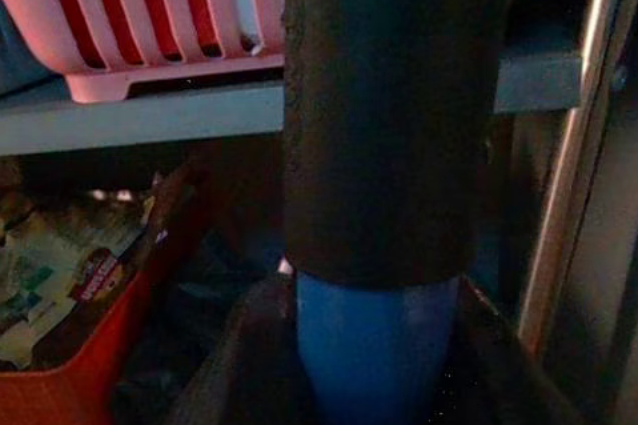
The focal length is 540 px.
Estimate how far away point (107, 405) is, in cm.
39.4
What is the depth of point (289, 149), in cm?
6.2
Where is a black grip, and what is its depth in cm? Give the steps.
Pixel: (393, 31)
Edges: (285, 117), (486, 119)
Size in pixels = √((486 − 285)² + (119 − 117)²) = 201 px
True size ≈ 2.2 cm
Distance from the camera = focal length × true size ÷ size in pixels = 540 × 2.2 ÷ 201 = 5.9 cm
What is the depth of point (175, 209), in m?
0.497
